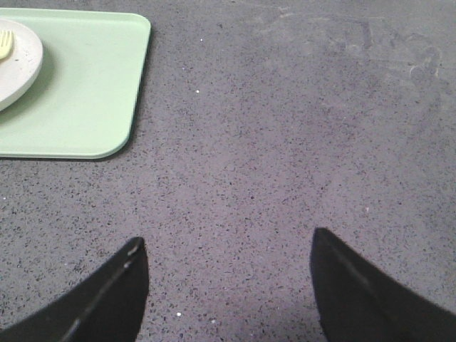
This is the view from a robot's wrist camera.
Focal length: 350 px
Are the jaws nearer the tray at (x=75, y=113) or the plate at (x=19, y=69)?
The tray
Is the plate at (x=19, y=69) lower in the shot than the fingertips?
No
